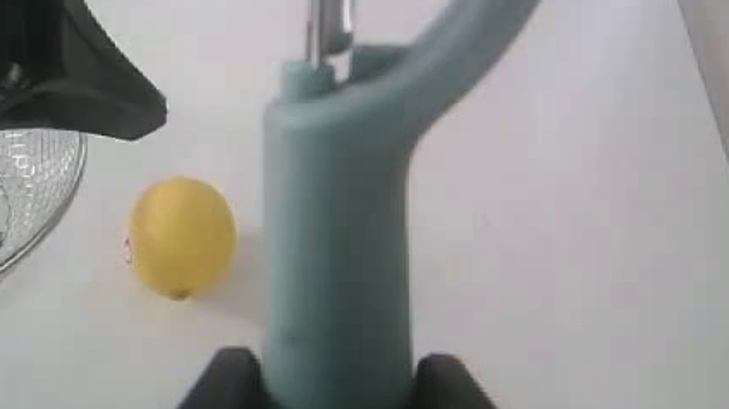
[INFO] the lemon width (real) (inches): 2
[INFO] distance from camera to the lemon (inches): 17
